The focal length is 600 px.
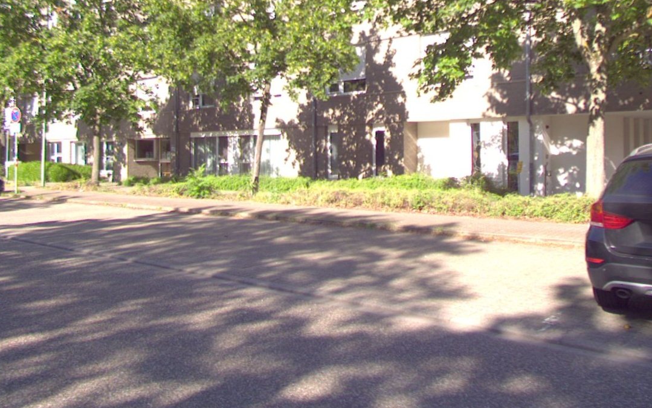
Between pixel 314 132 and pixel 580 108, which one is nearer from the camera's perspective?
pixel 580 108

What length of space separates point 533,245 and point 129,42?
17297 mm

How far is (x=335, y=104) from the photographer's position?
22368mm

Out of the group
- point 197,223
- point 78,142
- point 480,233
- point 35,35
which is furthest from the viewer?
point 78,142

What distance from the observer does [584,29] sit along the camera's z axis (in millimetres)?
13041

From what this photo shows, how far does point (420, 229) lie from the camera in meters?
11.0

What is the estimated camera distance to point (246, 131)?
25922 mm

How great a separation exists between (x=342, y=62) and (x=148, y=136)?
57.1ft

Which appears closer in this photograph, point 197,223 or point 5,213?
point 197,223

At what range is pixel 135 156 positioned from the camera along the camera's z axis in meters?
35.4

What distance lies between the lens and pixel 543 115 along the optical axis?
1740 centimetres

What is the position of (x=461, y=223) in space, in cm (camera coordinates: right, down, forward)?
(259, 36, 1153)

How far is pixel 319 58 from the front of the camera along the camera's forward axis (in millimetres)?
15940

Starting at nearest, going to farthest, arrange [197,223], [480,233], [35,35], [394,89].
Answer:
[480,233] < [197,223] < [394,89] < [35,35]

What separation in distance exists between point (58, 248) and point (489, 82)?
13105mm

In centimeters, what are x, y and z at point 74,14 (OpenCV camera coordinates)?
(-986, -718, 2317)

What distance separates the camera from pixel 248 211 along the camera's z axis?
588 inches

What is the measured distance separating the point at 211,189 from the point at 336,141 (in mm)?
5946

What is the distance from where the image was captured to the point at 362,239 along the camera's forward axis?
1051cm

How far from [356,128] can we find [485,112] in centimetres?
512

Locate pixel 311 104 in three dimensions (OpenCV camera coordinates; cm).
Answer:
(-55, -374, 2321)

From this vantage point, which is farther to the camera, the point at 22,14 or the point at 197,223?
the point at 22,14

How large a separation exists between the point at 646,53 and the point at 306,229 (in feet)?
28.0
